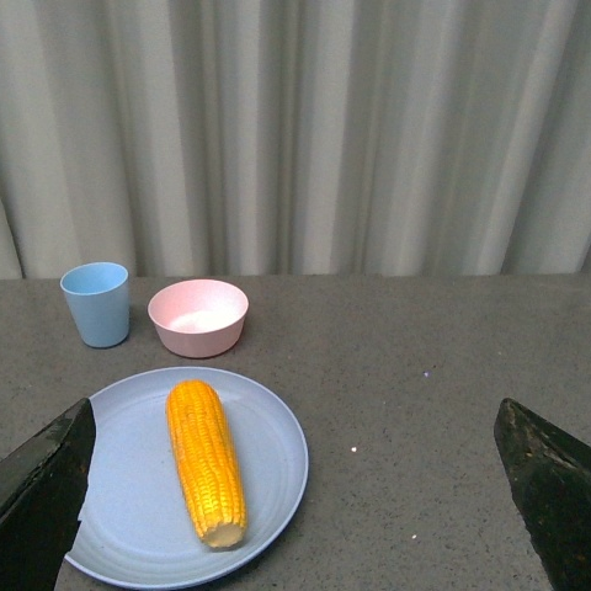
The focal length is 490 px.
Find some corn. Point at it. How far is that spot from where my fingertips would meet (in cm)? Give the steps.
Where the fingertips would meet: at (282, 411), depth ≈ 10.0 cm
Corn: at (208, 462), depth ≈ 37.5 cm
Forward = object depth - fingertip depth = 37.5 - 10.0 = 27.5 cm
Right of the fingertips ≈ -3.5 cm
Down from the fingertips ≈ 10.1 cm
Straight-line distance = √(forward² + right² + down²) = √(27.5² + (-3.5)² + 10.1²) = 29.5 cm
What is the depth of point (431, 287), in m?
0.704
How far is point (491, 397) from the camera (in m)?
0.503
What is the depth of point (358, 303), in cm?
67.1
